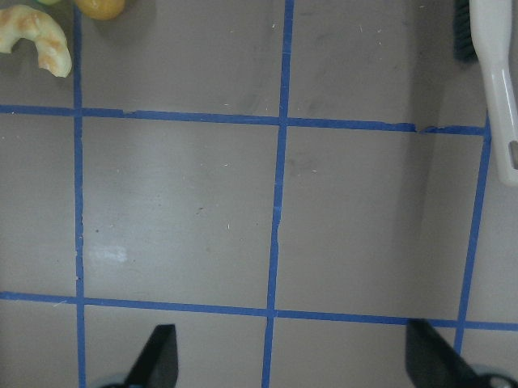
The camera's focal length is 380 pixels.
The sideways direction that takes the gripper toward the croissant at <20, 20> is left.
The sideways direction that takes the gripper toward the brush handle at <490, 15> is right.
